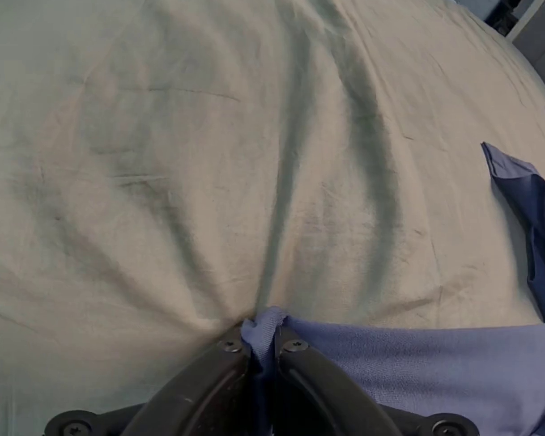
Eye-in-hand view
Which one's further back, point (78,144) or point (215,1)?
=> Point (215,1)
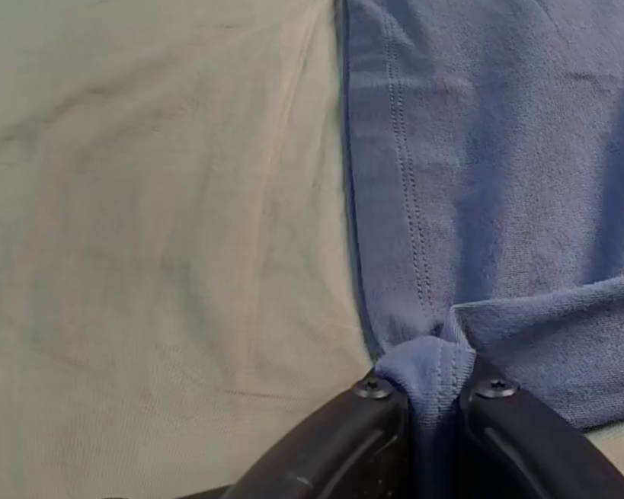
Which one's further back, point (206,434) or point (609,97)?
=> Point (609,97)
